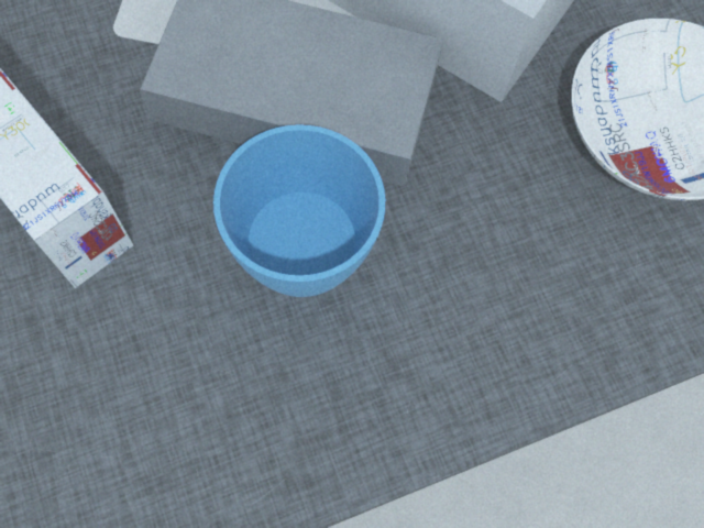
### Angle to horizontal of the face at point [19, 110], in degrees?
~0°

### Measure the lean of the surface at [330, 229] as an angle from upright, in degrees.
~90°

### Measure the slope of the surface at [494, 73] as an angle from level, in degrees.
~90°

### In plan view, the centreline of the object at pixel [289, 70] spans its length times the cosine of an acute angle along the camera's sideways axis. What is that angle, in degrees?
~15°

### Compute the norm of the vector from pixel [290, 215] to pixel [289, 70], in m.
~0.100 metres

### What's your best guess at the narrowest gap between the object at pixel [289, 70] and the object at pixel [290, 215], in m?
~0.013 metres

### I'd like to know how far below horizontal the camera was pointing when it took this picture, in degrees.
~70°

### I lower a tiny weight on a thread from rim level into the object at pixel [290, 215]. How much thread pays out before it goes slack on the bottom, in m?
~0.067 metres

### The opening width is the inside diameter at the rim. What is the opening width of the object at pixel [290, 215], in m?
~0.098 metres

